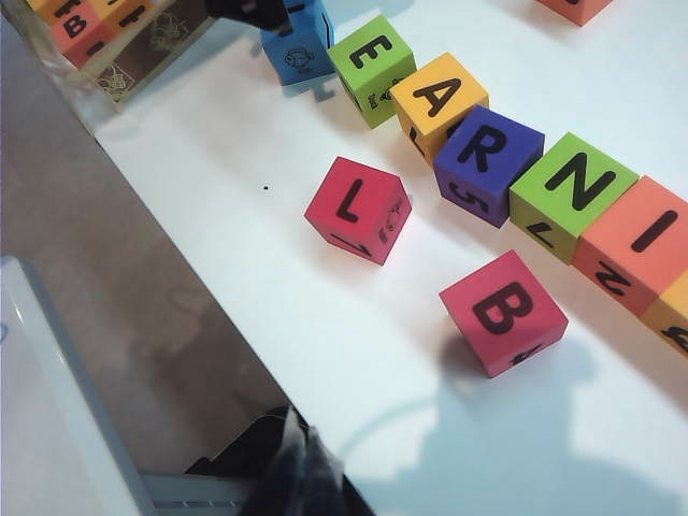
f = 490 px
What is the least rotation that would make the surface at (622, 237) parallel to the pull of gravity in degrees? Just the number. 90
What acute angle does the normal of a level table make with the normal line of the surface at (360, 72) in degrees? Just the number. 1
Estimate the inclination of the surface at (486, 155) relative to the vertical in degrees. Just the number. 90
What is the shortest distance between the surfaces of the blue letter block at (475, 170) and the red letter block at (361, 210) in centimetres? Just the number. 2.2
